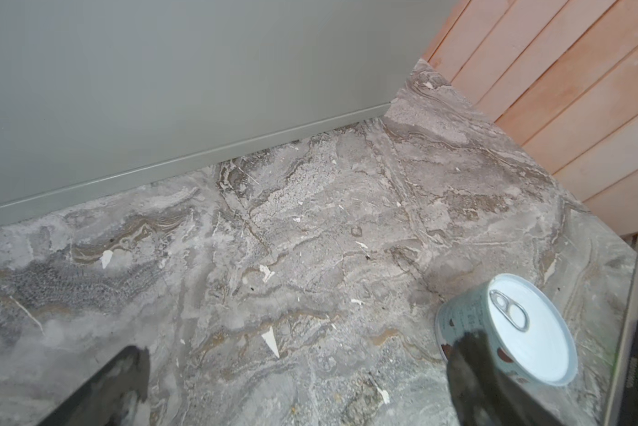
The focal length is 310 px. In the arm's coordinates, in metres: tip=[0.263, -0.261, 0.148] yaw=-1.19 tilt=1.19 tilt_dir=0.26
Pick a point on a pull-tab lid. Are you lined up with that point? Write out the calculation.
Pull-tab lid: at (527, 319)
Going straight down, the gripper lands at: (227, 416)
Offset right in the picture ≈ 0.214 m
Offset up in the picture ≈ 0.055 m
Picture right, in the arm's axes = (cos(yaw), sin(yaw)) = (cos(-1.19), sin(-1.19)) = (0.372, -0.928)
Picture up, in the arm's axes = (-sin(yaw), cos(yaw)) = (0.928, 0.372)
Move = offset right × picture right + offset up × picture up = 0.214 × (0.372, -0.928) + 0.055 × (0.928, 0.372) = (0.131, -0.178) m
Target = tip + move = (0.263, -0.261) + (0.131, -0.178) = (0.394, -0.439) m
Length of the move = √(0.131² + (-0.178)²) = 0.221 m
Lined up (within 0.02 m)? 0.221 ≥ 0.02, so no
